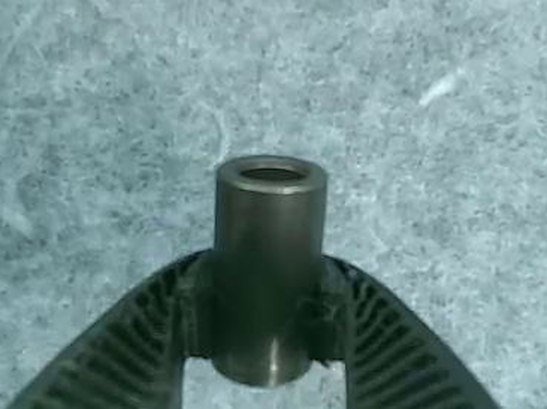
Of the sleeve seen at (x=271, y=263) and the point at (x=126, y=85), the camera is closer to the sleeve seen at (x=271, y=263).
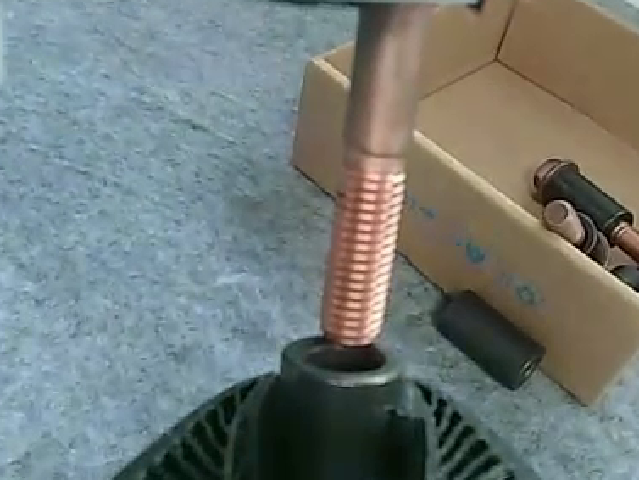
Of the black sleeve seen at (x=329, y=467) and the point at (x=511, y=224), the camera is closer to the black sleeve seen at (x=329, y=467).
